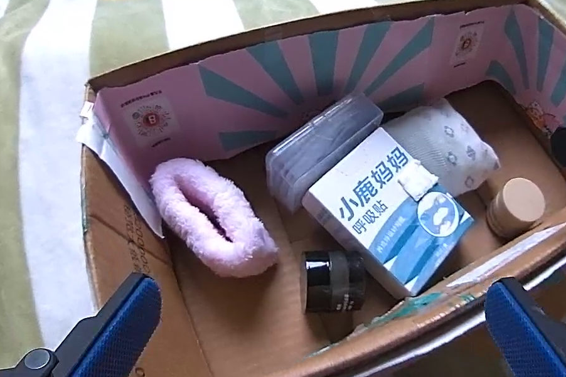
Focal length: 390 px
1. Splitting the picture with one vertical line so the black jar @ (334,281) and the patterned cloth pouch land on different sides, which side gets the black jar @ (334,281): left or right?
left
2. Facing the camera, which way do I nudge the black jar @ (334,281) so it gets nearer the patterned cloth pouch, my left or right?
left
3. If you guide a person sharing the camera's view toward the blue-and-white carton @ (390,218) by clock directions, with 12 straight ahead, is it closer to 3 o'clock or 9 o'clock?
3 o'clock
